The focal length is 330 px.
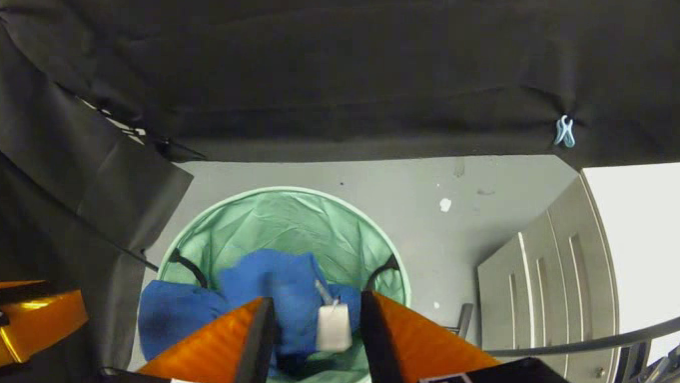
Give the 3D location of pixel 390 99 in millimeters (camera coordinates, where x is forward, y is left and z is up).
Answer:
(899, -154, 303)

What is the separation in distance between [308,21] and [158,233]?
948mm

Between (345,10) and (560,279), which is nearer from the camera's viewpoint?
(560,279)

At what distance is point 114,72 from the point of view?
0.653 m

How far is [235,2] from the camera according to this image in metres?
0.550

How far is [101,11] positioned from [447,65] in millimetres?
915

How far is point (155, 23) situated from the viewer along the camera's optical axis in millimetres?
551

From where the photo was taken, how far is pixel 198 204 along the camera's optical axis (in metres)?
1.062

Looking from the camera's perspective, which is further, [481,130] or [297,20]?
[481,130]

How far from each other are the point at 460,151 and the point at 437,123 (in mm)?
206

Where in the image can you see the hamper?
(287,220)

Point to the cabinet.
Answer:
[528,290]

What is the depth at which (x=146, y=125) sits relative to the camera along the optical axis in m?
0.872

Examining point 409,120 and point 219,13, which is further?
point 409,120

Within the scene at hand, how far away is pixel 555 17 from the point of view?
63.5 centimetres

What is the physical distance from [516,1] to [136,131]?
4.058 ft

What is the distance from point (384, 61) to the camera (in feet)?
2.510

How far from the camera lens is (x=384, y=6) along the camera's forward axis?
612mm

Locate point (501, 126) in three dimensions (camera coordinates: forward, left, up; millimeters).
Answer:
(1059, -606, 257)
